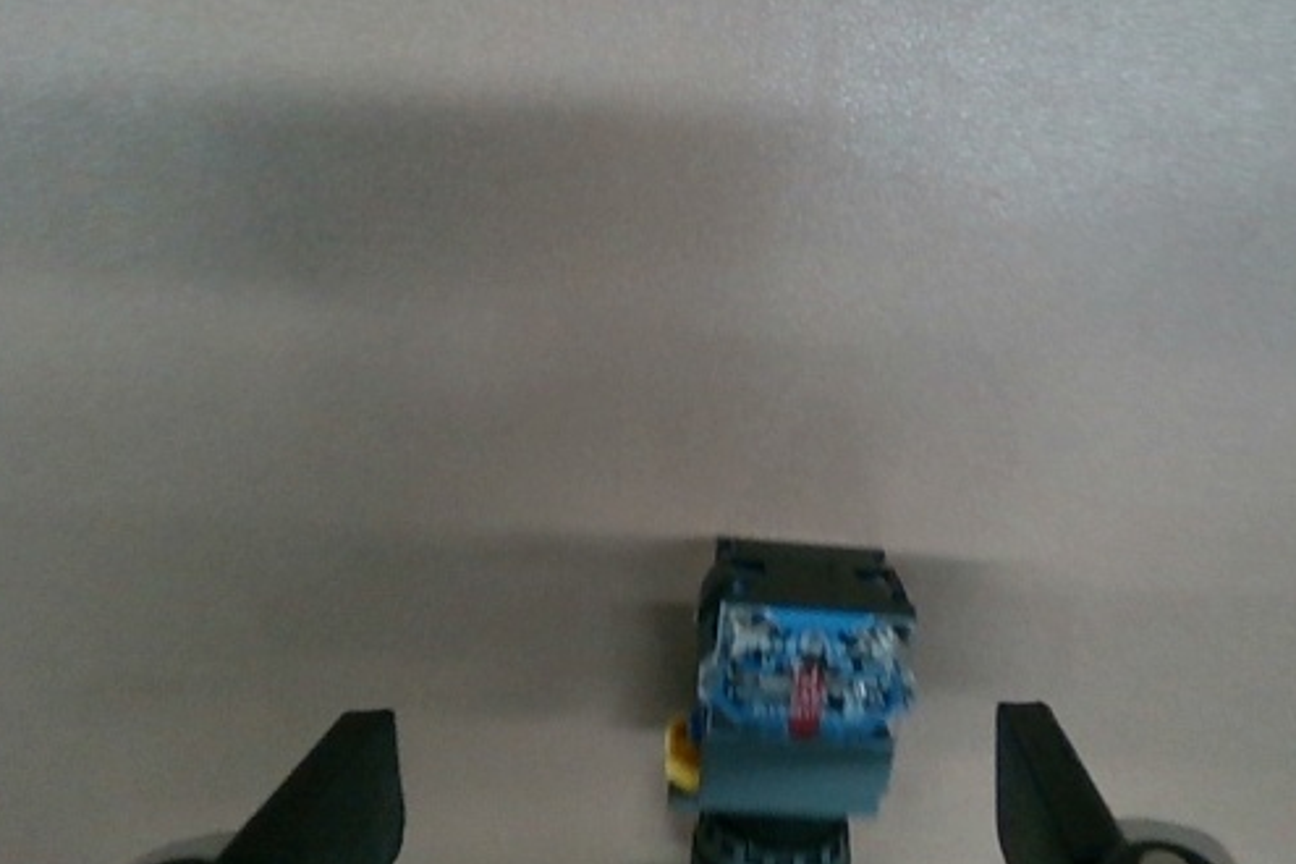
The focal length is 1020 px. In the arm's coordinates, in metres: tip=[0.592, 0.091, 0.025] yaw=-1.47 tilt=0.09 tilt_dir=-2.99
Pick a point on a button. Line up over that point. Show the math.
Button: at (802, 729)
Spot straight below the gripper: (700, 709)
Offset right in the picture ≈ 0.017 m
Offset up in the picture ≈ -0.005 m
Picture right, in the arm's axes = (cos(yaw), sin(yaw)) = (cos(-1.47), sin(-1.47)) = (0.101, -0.995)
Picture up, in the arm's axes = (-sin(yaw), cos(yaw)) = (0.995, 0.101)
Move = offset right × picture right + offset up × picture up = 0.017 × (0.101, -0.995) + (-0.005) × (0.995, 0.101) = (-0.003, -0.017) m
Target = tip + move = (0.592, 0.091) + (-0.003, -0.017) = (0.589, 0.074) m
Distance to move = √((-0.003)² + (-0.017)²) = 0.017 m
Already lined up (within 0.02 m)? 0.017 < 0.02, so yes
